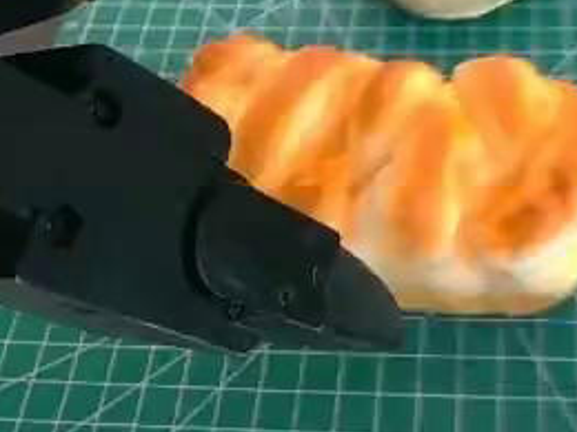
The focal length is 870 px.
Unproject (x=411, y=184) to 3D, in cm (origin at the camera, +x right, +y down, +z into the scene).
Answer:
(2.7, -0.7, 19.3)

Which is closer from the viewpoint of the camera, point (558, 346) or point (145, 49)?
point (558, 346)

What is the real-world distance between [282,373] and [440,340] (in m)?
0.04

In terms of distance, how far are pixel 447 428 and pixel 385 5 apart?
13.6 cm

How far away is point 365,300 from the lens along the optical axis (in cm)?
12.1

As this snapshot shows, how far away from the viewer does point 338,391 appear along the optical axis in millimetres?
212

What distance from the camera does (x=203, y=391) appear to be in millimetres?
220

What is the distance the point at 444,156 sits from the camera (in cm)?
19.5

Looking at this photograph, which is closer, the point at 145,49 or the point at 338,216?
the point at 338,216

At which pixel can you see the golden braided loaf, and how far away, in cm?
(409, 165), 19.5 cm

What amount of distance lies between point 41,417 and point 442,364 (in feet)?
0.32

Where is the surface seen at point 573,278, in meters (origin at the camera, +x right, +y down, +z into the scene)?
(0.064, 0.014, 0.193)

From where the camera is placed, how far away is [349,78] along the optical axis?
20.8cm

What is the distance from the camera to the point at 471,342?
0.21 meters

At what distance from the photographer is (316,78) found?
0.685ft

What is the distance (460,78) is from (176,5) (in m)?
0.12

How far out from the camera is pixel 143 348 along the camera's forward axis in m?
0.23
